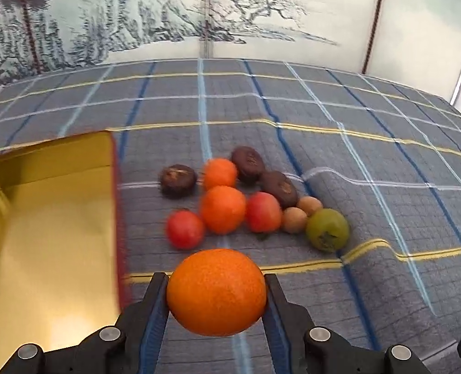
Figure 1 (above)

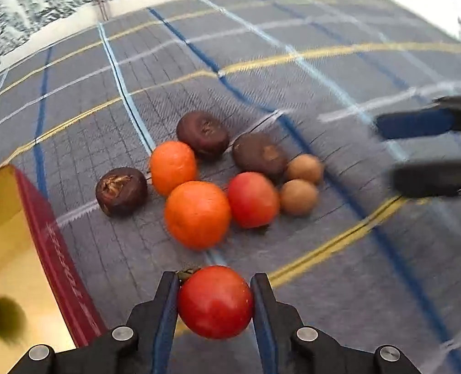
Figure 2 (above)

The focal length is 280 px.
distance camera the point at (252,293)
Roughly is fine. Relative to the camera, the point at (252,293) sits at a depth of 107 millimetres.
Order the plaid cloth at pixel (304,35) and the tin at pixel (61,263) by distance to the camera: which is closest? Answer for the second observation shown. Comparing the plaid cloth at pixel (304,35) with the tin at pixel (61,263), the nearer to the camera is the tin.
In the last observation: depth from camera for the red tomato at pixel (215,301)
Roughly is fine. Seen from the camera, the red tomato at pixel (215,301) lies at a depth of 101 millimetres.
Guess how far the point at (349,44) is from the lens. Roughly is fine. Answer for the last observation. In camera coordinates, the point at (349,44) has a depth of 348 millimetres.
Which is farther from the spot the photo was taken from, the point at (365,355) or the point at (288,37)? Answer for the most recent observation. Between the point at (365,355) and the point at (288,37), the one lying at greater depth is the point at (288,37).
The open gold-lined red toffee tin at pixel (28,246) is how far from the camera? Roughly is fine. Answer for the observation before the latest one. The open gold-lined red toffee tin at pixel (28,246) sits 213 millimetres from the camera.
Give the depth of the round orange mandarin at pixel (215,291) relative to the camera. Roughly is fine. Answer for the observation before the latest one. Relative to the camera, the round orange mandarin at pixel (215,291) sits at a depth of 94 millimetres.
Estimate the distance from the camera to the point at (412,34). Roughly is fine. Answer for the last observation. The camera sees the point at (412,34) at a depth of 415 millimetres.
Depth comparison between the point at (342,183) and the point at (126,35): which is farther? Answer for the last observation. Between the point at (342,183) and the point at (126,35), the more distant from the lens is the point at (126,35).
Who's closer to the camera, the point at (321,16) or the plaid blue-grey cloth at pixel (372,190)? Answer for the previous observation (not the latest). Checking the point at (321,16) against the plaid blue-grey cloth at pixel (372,190), the one with less depth is the plaid blue-grey cloth at pixel (372,190).
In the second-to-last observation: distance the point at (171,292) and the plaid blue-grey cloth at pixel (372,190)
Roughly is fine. As the crow flies, the point at (171,292) to the plaid blue-grey cloth at pixel (372,190) is 284 millimetres.
